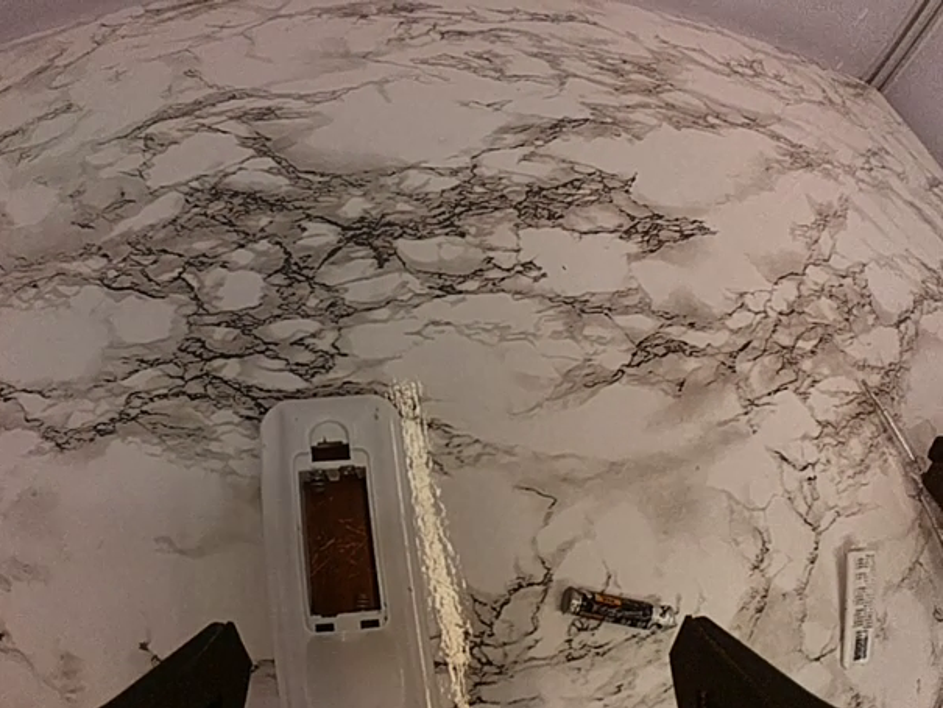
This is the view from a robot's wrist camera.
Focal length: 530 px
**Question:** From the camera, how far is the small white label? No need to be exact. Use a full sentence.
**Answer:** The camera is separated from the small white label by 179 millimeters.

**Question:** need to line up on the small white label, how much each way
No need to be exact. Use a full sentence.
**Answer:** To center the small white label on the tool axis, the gripper moves 189 millimeters to the right and 91 millimeters down.

